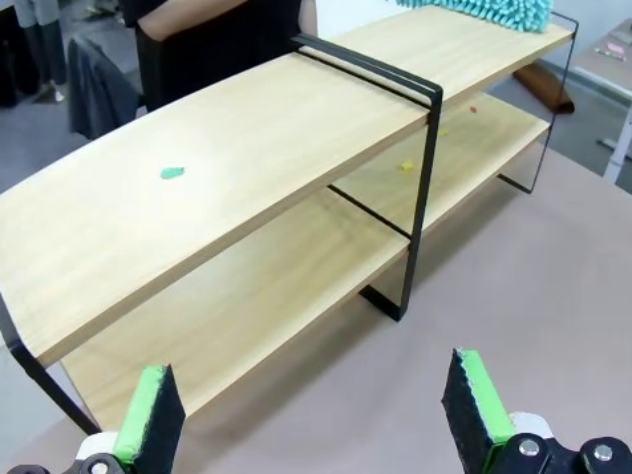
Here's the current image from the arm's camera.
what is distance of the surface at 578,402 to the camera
1.9 ft
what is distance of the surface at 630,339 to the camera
2.1 ft
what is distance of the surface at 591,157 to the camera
7.4 ft
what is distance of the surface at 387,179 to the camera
2.1 ft
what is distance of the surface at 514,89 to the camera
7.6 ft
